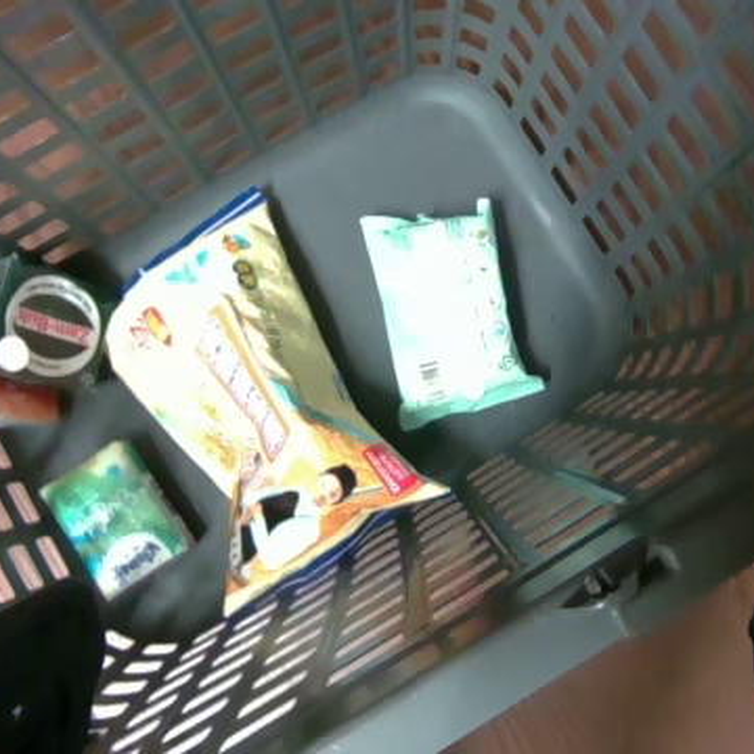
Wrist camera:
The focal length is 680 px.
Please say distance from gripper finger tip until the pale teal packet at 461,373. [cm] A rough figure will do.
=> 29 centimetres
The green packet at 120,524 is how far from the camera? [cm] A rough figure will do.
=> 37 centimetres
For alignment with the green packet at 120,524, would you move the gripper left or right?
=> left
